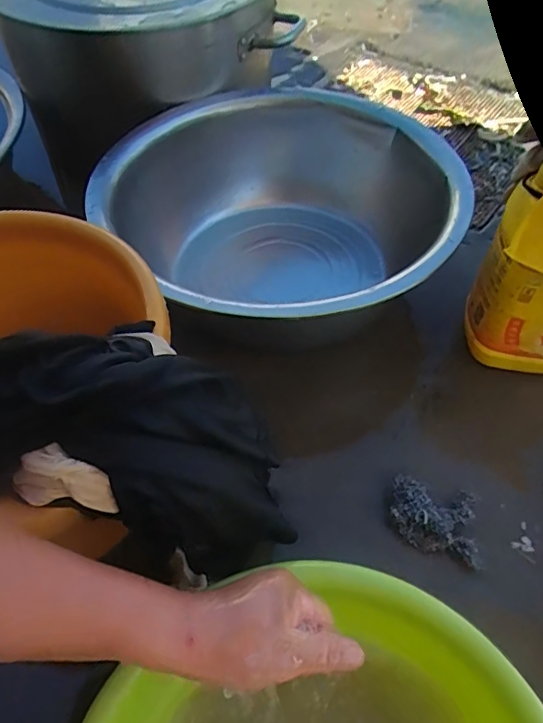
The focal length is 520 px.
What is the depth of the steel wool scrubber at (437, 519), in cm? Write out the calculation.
Edge pixels: (395, 476), (477, 569)
Physical size ≈ 14.2 cm
Size in pixels = √((477 - 395)² + (569 - 476)²) = 124 px
Distance = focal length · physical size / size in pixels = 520 · 14.2 / 124 = 59.5 cm
